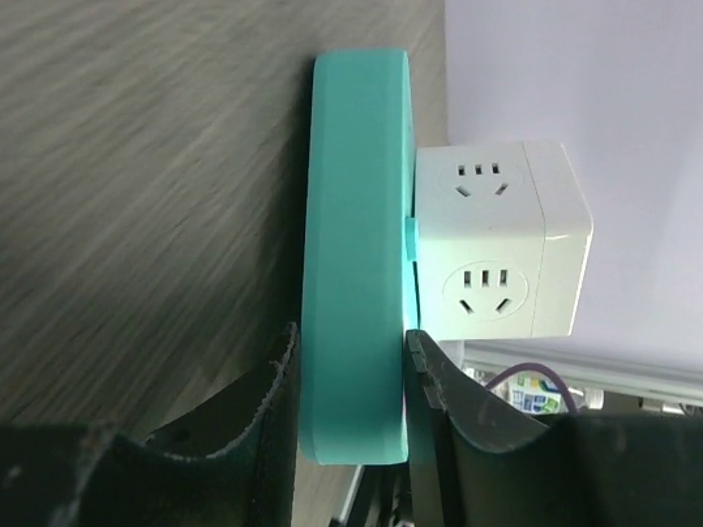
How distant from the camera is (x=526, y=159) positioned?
195 millimetres

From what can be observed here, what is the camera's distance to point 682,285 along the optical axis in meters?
0.520

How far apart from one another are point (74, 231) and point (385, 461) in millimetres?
99

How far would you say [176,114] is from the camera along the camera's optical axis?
117mm

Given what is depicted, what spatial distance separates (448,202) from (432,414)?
4.23 inches

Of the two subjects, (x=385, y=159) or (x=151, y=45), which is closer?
(x=151, y=45)

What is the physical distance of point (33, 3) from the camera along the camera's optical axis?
0.272 ft

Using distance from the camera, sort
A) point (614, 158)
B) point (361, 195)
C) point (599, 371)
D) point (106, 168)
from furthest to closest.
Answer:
point (599, 371) → point (614, 158) → point (361, 195) → point (106, 168)

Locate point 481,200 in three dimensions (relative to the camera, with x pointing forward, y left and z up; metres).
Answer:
(0.182, -0.047, 0.023)

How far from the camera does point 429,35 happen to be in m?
0.330

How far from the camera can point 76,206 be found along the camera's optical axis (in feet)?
0.308

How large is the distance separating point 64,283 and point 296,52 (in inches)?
4.21

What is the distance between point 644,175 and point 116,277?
18.82 inches

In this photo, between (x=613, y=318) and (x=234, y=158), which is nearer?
(x=234, y=158)

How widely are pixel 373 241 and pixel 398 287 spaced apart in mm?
16

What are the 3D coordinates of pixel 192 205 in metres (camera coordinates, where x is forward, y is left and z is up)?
(0.125, 0.038, 0.014)

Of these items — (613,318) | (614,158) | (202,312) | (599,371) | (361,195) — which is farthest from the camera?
(599,371)

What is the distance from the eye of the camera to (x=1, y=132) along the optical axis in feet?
0.263

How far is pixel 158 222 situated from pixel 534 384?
625 mm

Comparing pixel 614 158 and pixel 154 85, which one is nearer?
pixel 154 85

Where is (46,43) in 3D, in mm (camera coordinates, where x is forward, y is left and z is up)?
(85, 50, 36)

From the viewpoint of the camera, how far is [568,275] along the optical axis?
0.585ft

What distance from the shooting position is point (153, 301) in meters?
0.115
